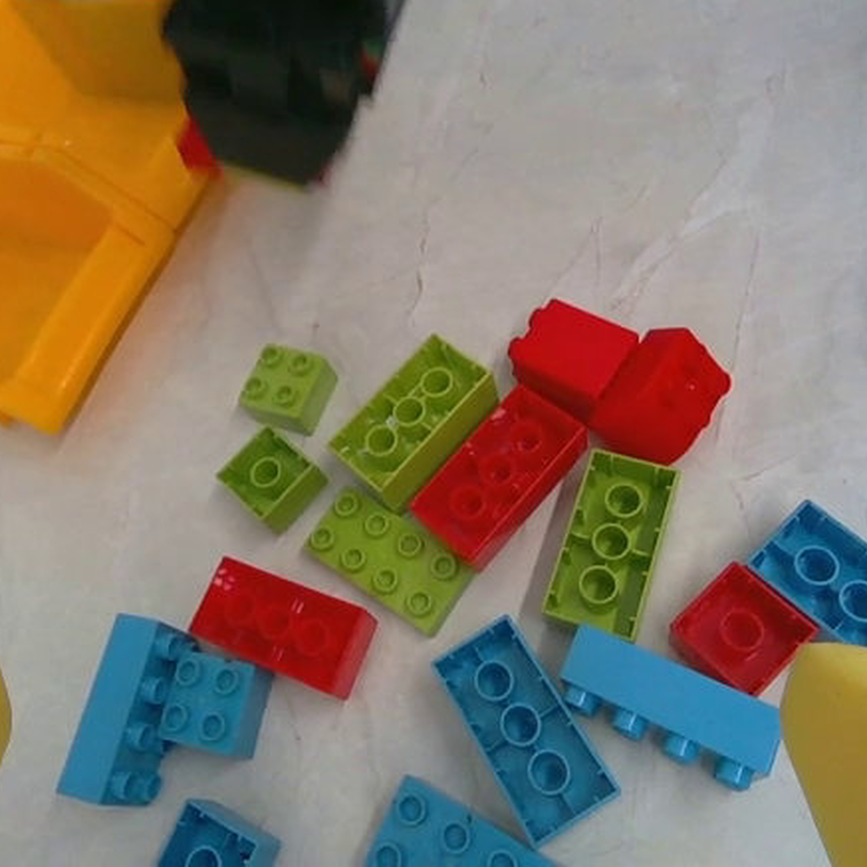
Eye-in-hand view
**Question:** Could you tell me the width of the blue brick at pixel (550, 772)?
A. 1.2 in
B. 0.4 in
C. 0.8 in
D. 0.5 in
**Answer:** A

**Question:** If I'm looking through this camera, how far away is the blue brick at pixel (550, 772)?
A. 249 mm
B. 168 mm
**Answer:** A

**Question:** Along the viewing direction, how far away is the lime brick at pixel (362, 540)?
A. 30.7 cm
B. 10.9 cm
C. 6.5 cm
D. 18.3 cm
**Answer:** A

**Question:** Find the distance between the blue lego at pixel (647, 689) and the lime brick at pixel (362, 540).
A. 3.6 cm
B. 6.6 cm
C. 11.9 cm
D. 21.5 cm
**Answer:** C

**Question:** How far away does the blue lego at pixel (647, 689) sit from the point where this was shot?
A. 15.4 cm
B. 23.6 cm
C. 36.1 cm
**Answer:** B

